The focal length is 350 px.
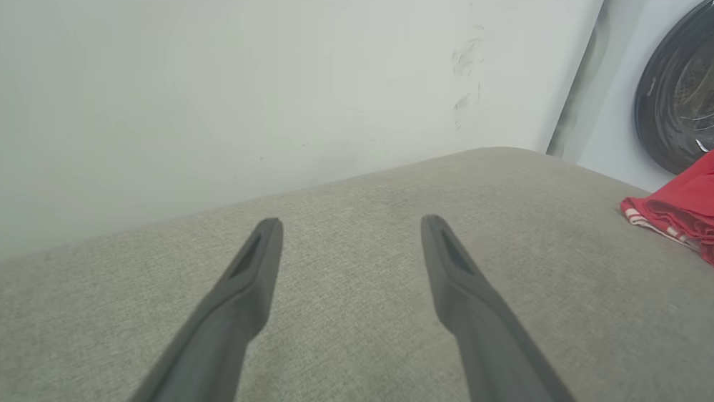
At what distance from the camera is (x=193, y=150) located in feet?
1.44

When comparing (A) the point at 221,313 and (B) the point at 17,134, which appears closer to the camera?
(A) the point at 221,313

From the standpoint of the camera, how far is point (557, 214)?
336mm

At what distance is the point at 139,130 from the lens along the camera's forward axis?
39.4 centimetres

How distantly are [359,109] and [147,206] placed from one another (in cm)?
33.5

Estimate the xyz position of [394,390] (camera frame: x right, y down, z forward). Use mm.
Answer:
(17, 87, 160)

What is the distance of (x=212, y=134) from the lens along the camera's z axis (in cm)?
44.6

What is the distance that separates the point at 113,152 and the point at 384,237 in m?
0.32

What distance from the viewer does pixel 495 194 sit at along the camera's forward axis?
14.32 inches

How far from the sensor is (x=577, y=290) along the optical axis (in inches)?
9.28

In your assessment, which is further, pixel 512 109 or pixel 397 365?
pixel 512 109

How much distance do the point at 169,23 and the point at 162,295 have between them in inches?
12.07

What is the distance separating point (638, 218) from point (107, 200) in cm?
57.2

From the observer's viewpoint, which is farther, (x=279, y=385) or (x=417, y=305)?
(x=417, y=305)

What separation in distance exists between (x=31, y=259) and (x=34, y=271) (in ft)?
0.06

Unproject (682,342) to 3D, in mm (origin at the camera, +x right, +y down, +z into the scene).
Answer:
(202, 88, 203)

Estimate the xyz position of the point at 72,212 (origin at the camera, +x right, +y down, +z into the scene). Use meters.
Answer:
(-0.312, 0.012, 0.385)

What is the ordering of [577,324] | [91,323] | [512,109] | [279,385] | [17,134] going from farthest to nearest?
[512,109] → [17,134] → [577,324] → [91,323] → [279,385]

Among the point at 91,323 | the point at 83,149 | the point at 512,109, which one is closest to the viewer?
the point at 91,323

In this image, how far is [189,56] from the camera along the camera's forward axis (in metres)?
0.39

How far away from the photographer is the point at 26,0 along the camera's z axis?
29.6 centimetres

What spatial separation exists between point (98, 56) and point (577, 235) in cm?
48.5

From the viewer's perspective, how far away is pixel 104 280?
21.3 centimetres
